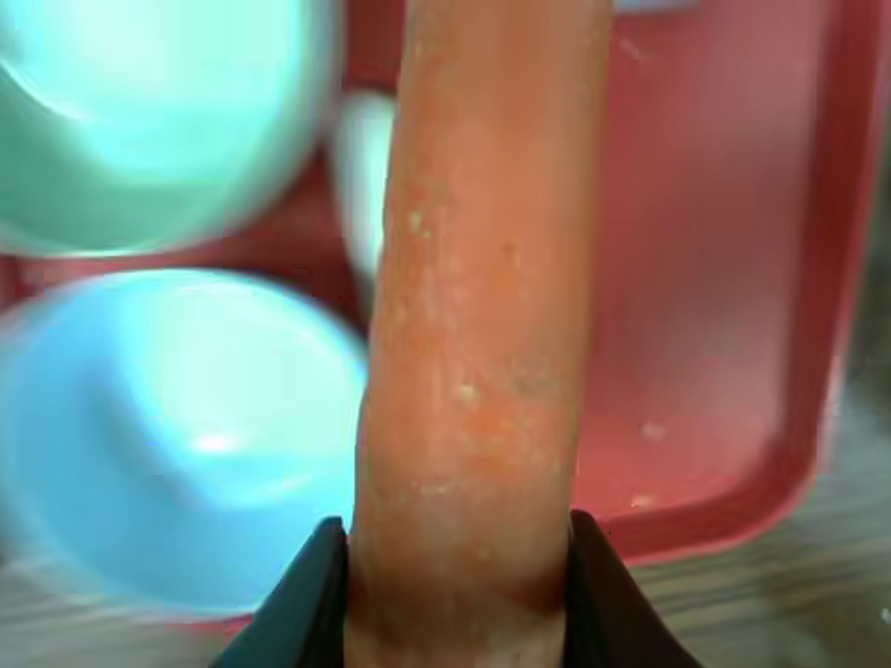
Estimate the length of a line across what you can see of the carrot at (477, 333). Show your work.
True size ≈ 2.9 cm
Opposite edges: (372, 325), (587, 343)
Apparent size = √((587 − 372)² + (343 − 325)²) = 216 px
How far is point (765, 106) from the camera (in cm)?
20.3
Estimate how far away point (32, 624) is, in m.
0.244
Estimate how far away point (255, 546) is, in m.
0.224
